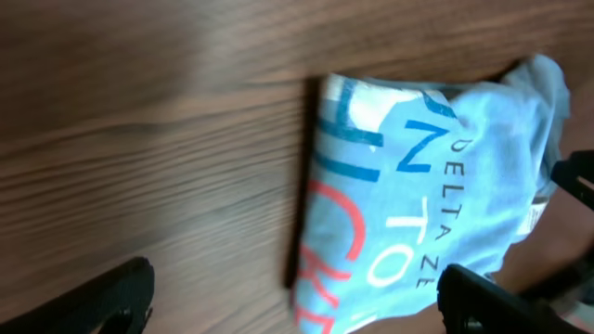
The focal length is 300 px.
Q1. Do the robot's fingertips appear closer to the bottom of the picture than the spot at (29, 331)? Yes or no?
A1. No

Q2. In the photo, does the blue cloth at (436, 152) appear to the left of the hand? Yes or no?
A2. No

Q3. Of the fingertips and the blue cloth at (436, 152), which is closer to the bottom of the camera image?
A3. The fingertips

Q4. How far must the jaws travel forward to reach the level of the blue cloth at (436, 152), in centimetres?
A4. 9.9

